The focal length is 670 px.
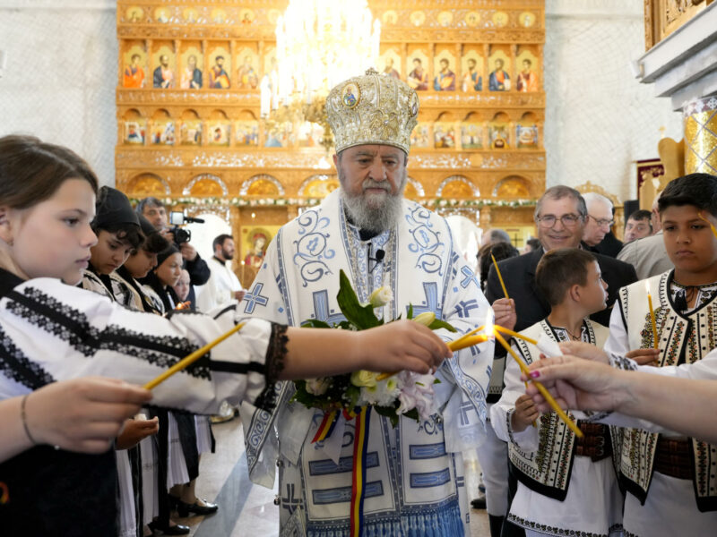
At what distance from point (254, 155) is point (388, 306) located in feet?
34.0

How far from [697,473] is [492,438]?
5.27ft

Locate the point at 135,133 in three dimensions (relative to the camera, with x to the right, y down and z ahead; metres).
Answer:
(-4.09, -2.48, 12.25)

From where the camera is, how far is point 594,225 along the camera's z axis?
4676 mm

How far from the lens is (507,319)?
268 centimetres

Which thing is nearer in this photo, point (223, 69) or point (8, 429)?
point (8, 429)

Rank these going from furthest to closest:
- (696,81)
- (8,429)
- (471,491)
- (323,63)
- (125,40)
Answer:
(125,40), (323,63), (471,491), (696,81), (8,429)

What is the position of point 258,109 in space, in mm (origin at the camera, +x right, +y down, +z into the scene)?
(-1829, -2911, 12203)

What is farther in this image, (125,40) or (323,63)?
(125,40)

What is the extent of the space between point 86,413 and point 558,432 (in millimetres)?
1887

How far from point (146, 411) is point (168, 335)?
6.55ft

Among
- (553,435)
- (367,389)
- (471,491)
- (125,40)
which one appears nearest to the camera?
(367,389)

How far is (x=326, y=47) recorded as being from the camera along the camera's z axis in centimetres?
724

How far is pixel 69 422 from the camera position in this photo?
1047mm

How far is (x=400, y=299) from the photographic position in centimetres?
235

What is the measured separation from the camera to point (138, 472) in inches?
114

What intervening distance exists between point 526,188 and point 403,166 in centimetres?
1010

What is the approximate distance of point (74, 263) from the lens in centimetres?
133

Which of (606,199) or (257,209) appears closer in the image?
(606,199)

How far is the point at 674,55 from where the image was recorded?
3.95 m

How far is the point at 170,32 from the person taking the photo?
12227mm

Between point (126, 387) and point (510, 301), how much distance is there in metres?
1.80

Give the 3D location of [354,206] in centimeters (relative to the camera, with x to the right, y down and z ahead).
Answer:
(-2, -24, 254)
